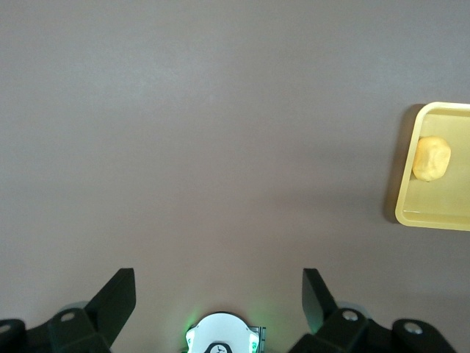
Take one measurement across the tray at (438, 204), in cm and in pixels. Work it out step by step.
Real size ≈ 26.4 cm
Edges: (432, 103), (432, 227)
Size in pixels = 227 − 103 = 124 px
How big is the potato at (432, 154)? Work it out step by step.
Real size ≈ 9.1 cm
Edges: (426, 181), (437, 137)
Size in pixels = √((437 − 426)² + (181 − 137)²) = 45 px
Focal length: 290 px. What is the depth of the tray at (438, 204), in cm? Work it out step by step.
Distance from the camera = focal length × real size / size in pixels = 290 × 26.4 / 124 = 61.7 cm
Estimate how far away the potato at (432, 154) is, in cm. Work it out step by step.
Distance from the camera = focal length × real size / size in pixels = 290 × 9.1 / 45 = 58.6 cm
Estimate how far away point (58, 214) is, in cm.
67.4
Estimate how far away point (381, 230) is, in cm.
63.7
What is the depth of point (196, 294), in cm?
70.3
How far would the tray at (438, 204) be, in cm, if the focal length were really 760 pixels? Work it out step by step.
Distance from the camera = focal length × real size / size in pixels = 760 × 26.4 / 124 = 161.8 cm
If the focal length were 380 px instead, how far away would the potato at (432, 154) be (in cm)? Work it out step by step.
Distance from the camera = focal length × real size / size in pixels = 380 × 9.1 / 45 = 76.8 cm
